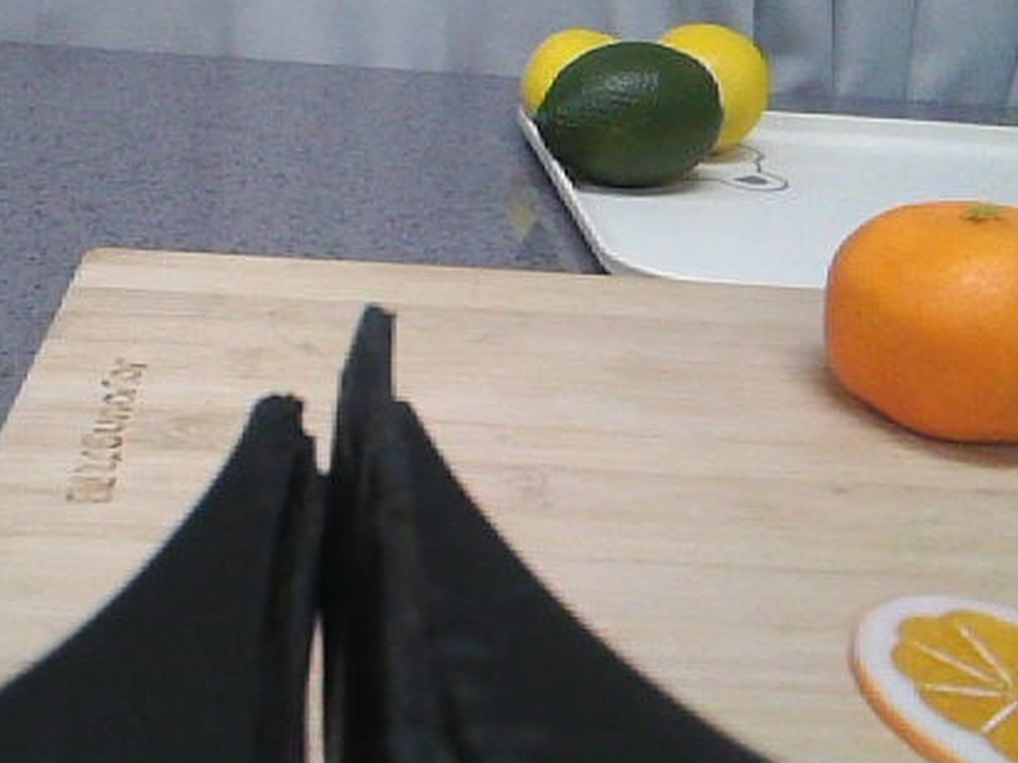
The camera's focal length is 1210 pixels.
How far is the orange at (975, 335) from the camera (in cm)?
33.1
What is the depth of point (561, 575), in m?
0.257
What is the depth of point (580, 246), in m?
0.498
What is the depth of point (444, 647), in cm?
7.5
